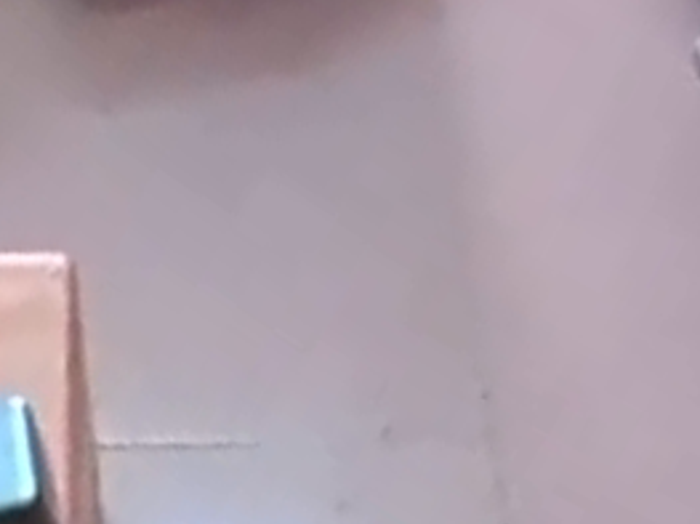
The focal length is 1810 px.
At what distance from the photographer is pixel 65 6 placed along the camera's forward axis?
124.9 cm

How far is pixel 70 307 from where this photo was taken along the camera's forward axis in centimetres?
82.8

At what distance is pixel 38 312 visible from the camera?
82.7cm

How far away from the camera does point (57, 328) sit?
82.2 cm

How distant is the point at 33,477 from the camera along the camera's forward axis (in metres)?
0.717

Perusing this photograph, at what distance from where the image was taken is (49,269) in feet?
2.757

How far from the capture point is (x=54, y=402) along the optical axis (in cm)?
80.8
